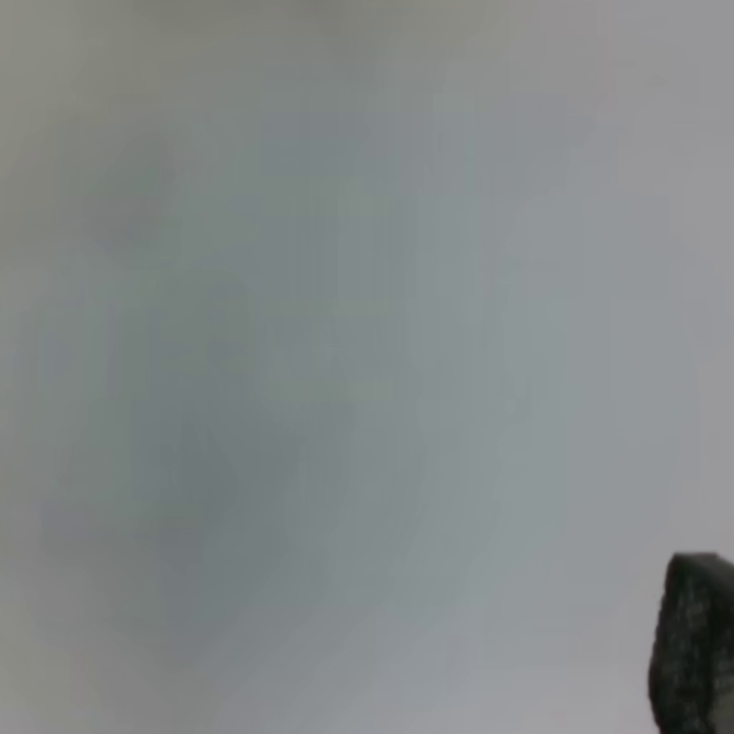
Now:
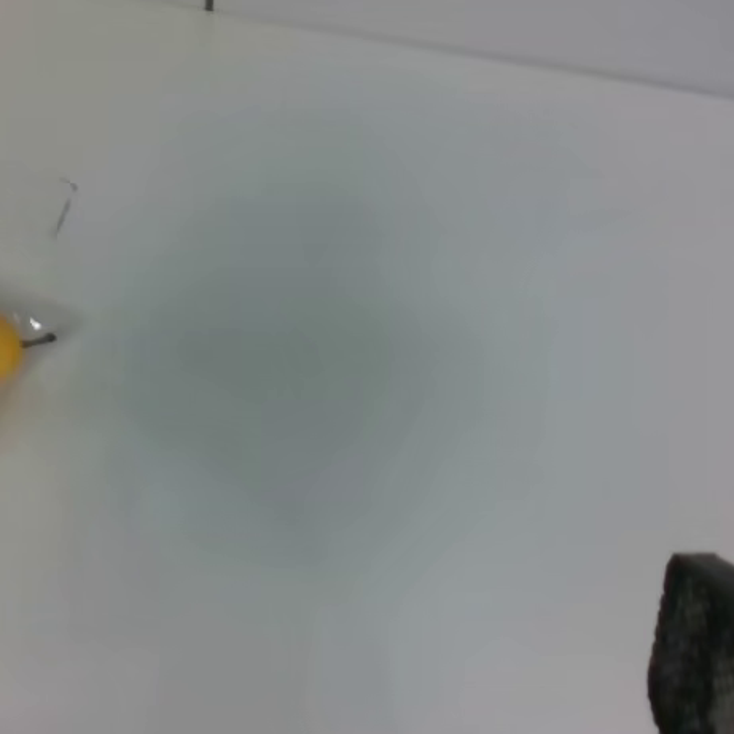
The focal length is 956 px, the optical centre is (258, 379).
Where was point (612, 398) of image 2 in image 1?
[599, 450]
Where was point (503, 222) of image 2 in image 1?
[489, 198]
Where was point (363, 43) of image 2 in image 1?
out of view
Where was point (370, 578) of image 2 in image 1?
[310, 695]
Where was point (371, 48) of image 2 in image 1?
out of view
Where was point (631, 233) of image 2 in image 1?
[647, 207]
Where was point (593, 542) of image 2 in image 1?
[559, 639]
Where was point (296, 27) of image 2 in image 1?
out of view
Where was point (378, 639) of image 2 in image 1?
out of view
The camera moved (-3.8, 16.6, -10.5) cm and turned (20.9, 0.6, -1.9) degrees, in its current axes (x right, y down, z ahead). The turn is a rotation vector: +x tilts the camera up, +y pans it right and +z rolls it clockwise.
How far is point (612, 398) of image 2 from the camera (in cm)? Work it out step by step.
In image 1: (599, 450)
Lens distortion: small
Corrected for the turn = (599, 450) rotated by (-20.9, -0.6, 1.9) degrees = (613, 840)
Disparity in y = 840 − 398 = 442 px
Pixels from centre = 840 − 379 = 461 px
Depth = (focal length × move down − pixels from centre × move ahead) ÷ disparity = (956 × 16.6 − 461 × (-10.5)) ÷ 442 = (15869.6 − (-4840.5)) ÷ 442 = 20710.1 ÷ 442 = 46.9 cm
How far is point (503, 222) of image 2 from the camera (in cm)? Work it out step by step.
In image 1: (489, 198)
Lens distortion: small
Corrected for the turn = (489, 198) rotated by (-20.9, -0.6, 1.9) degrees = (478, 558)
Disparity in y = 558 − 222 = 336 px
Pixels from centre = 558 − 379 = 179 px
Depth = (focal length × move down − pixels from centre × move ahead) ÷ disparity = (956 × 16.6 − 179 × (-10.5)) ÷ 336 = (15869.6 − (-1879.5)) ÷ 336 = 17749.1 ÷ 336 = 52.8 cm
